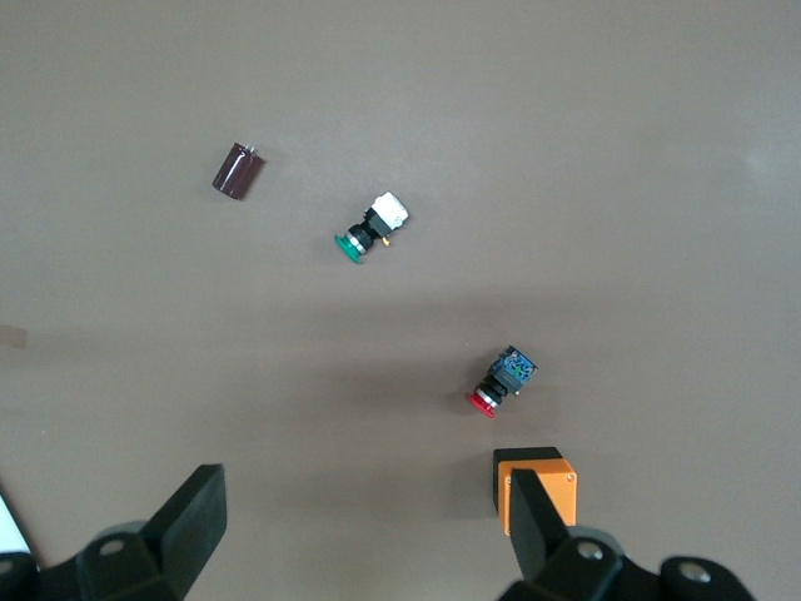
<question>Relative to the TCP, is the dark cylinder at (240, 168) off to the right?</question>
<answer>no</answer>
<question>Which way, up or down in its own camera frame, should the end effector shift to point directly at the dark cylinder at (240, 168)?</question>
<answer>up</answer>
<question>How far must I push the gripper forward so the fingertips line up with the dark cylinder at (240, 168)? Measure in millimetres. Roughly is fine. Leave out the unit.</question>
<answer>350</answer>
